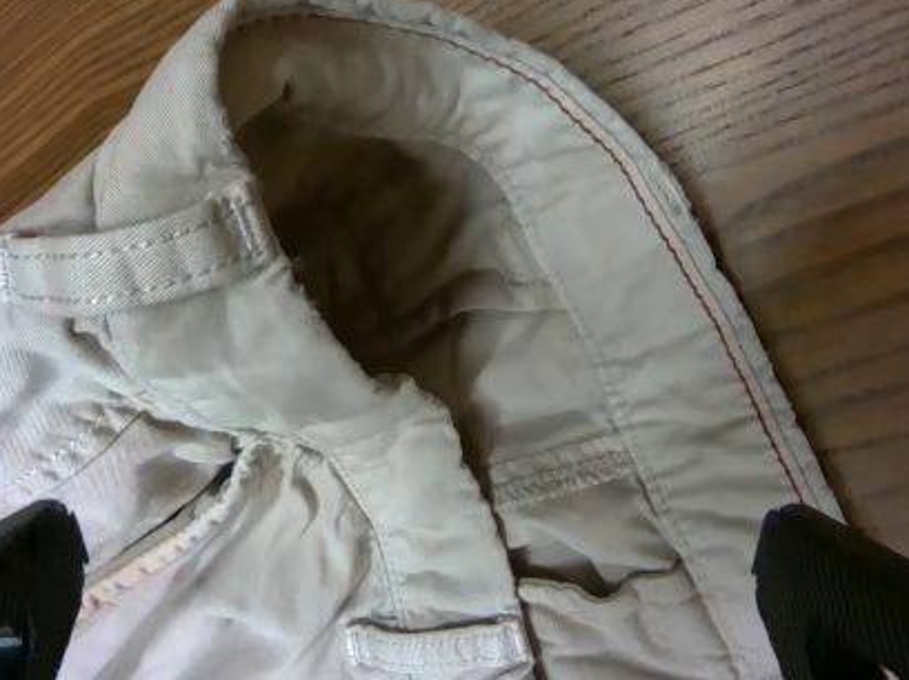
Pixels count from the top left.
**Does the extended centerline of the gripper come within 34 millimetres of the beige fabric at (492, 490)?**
no

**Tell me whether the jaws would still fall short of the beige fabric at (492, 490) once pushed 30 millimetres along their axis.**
yes

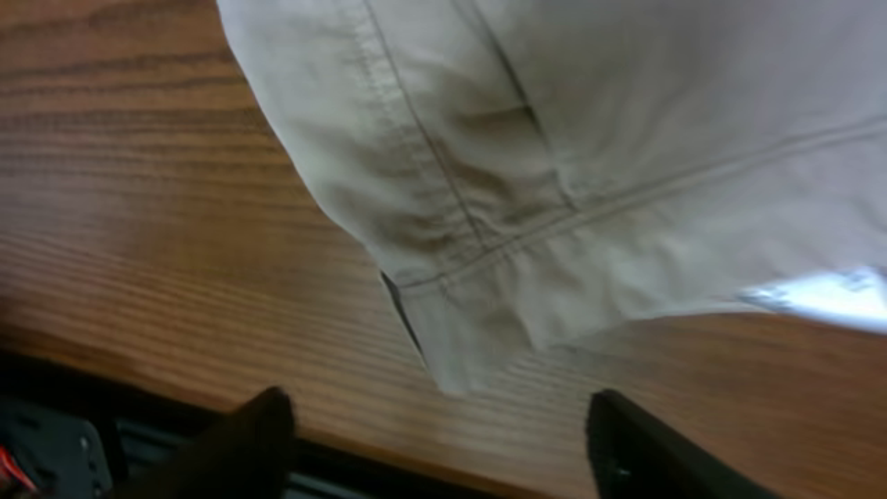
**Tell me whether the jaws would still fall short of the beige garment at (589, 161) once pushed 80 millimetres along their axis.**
no

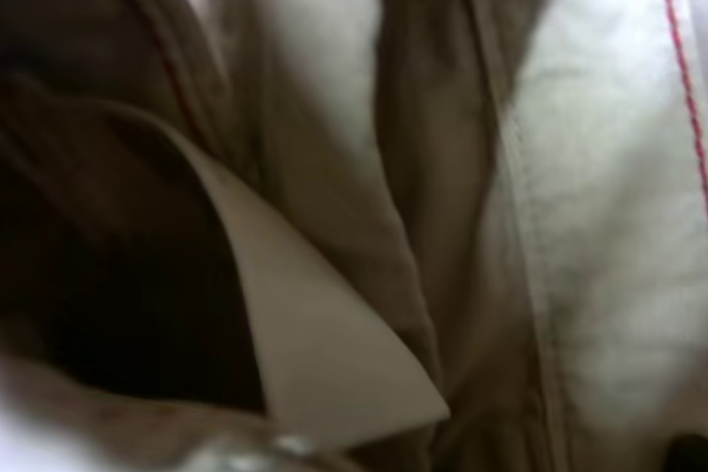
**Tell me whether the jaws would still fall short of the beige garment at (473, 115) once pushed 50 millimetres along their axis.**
no

